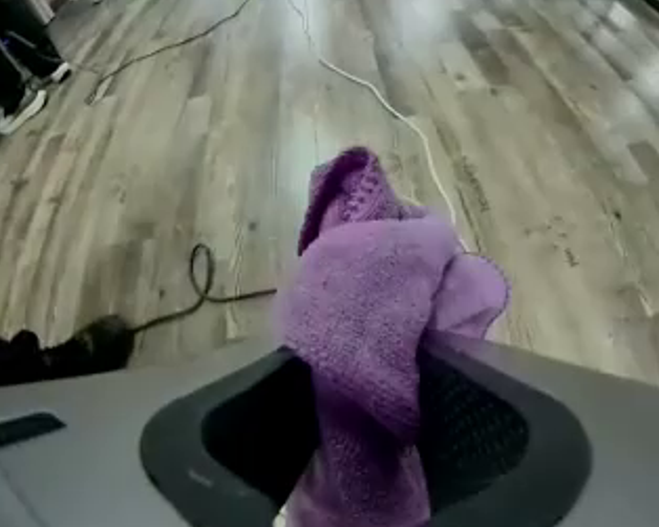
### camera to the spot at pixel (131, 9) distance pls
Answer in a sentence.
I'd say 123.8 cm.

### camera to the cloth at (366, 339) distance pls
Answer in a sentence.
I'd say 8.2 cm.

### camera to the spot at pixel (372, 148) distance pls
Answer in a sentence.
I'd say 68.1 cm.

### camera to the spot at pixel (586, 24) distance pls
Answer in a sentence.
I'd say 72.5 cm.

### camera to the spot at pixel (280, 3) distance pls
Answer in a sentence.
I'd say 100.0 cm.

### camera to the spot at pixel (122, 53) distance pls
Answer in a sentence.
I'd say 104.1 cm.

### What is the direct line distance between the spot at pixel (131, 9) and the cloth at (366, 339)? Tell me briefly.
Somewhere around 209.0 cm.

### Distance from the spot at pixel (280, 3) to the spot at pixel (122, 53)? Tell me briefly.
Just about 71.4 cm.

